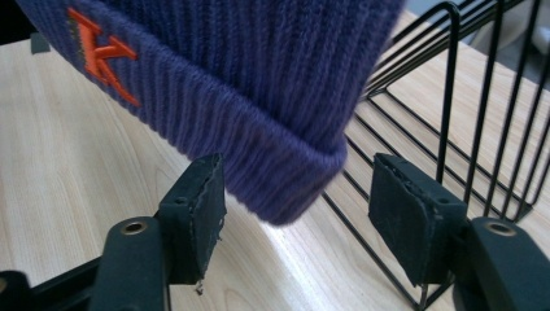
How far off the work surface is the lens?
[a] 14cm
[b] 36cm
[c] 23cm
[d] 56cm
c
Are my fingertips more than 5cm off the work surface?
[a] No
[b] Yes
b
